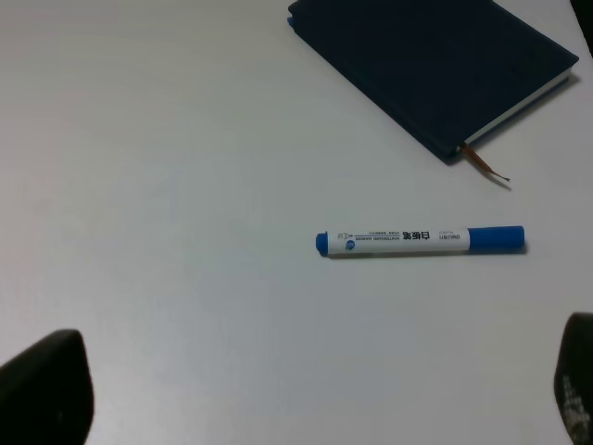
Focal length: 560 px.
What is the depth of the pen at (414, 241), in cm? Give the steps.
Actual size ≈ 14.2 cm
Edges: (316, 245), (524, 238)
Apparent size = sqrt((524 - 316)^2 + (245 - 238)^2) = 208 px
Depth = focal length * actual size / apparent size = 560 * 14.2 / 208 = 38.2 cm
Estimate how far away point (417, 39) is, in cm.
49.1
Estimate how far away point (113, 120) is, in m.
0.462
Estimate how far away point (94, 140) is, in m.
0.450
